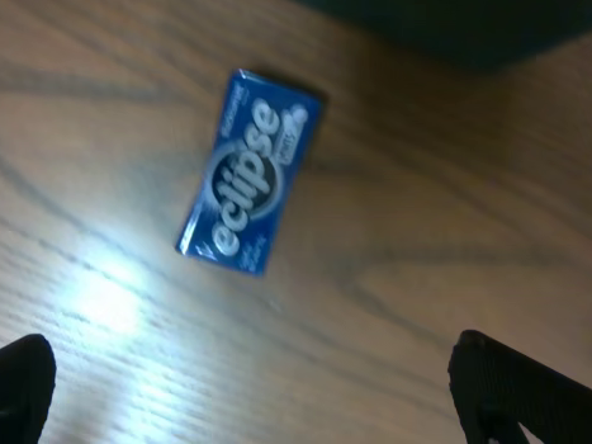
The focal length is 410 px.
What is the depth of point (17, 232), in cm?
18.9
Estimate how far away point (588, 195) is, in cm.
19.1
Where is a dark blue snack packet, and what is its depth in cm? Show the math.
Location: (270, 113)
Edges: (221, 264), (278, 84)
Apparent size = √((278 − 221)² + (264 − 84)²) = 189 px
Physical size ≈ 7.6 cm
Distance from the camera = focal length × physical size / apparent size = 410 × 7.6 / 189 = 16.5 cm
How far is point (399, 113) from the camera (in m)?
0.187
